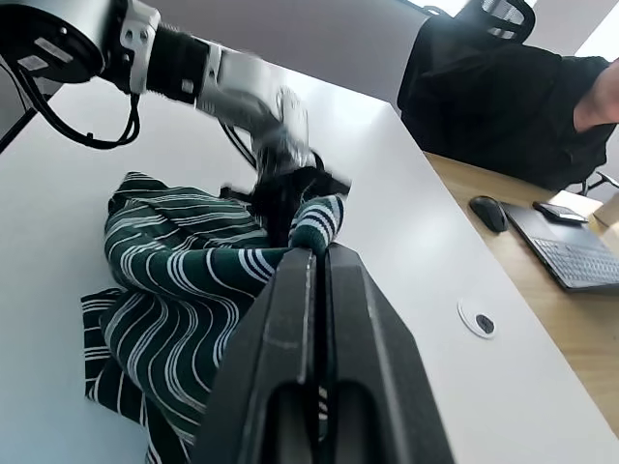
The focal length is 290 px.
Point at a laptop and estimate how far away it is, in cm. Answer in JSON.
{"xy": [575, 255], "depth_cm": 68.0}
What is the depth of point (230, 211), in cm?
34.4
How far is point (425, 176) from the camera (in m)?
0.72
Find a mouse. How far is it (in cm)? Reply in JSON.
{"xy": [490, 214], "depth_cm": 66.7}
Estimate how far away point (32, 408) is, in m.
0.20
